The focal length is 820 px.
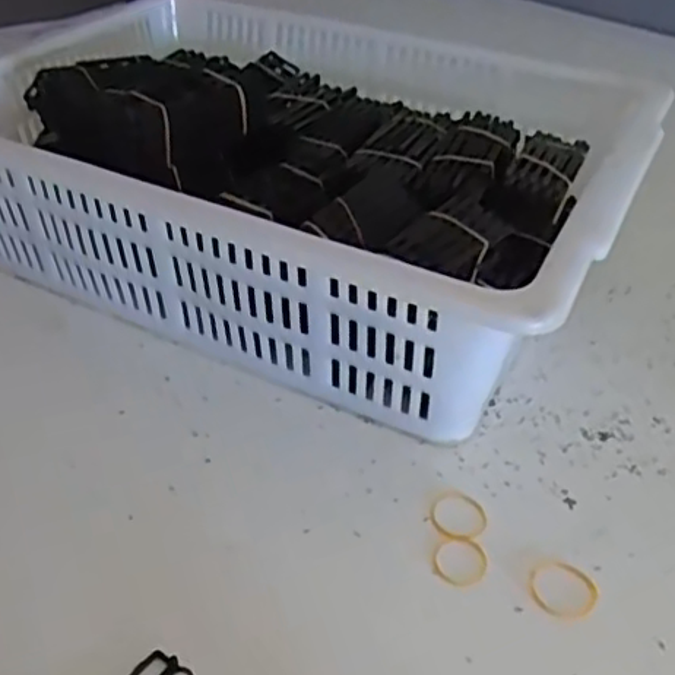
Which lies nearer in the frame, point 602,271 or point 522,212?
point 522,212

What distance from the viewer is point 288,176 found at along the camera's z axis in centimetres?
58.8

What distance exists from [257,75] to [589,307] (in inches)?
13.44

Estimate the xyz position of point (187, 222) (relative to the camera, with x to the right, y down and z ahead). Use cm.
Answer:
(-8.5, -6.5, 45.6)

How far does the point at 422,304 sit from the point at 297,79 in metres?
0.395

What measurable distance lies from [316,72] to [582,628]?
1.783 ft

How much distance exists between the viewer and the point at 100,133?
1.939 feet

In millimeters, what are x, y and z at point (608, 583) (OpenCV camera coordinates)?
(141, 128, 447)

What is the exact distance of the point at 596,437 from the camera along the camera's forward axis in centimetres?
53.3

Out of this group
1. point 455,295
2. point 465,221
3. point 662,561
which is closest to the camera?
point 455,295

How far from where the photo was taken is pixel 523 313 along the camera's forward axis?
0.405 m

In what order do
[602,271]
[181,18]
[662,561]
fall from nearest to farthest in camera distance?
1. [662,561]
2. [602,271]
3. [181,18]

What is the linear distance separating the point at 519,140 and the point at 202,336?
299mm

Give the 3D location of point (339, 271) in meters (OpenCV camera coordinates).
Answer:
(0.001, -0.036, 0.431)

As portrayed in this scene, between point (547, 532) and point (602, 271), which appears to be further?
point (602, 271)

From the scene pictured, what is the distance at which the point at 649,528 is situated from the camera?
47.8cm

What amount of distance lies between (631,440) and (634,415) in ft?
0.080

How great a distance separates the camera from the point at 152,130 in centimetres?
58.2

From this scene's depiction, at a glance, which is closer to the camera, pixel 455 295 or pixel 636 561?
pixel 455 295

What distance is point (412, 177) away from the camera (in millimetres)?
592

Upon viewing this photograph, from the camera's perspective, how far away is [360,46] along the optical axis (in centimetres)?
76.4

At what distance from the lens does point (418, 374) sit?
0.480 meters

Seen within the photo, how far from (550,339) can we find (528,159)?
0.132 meters
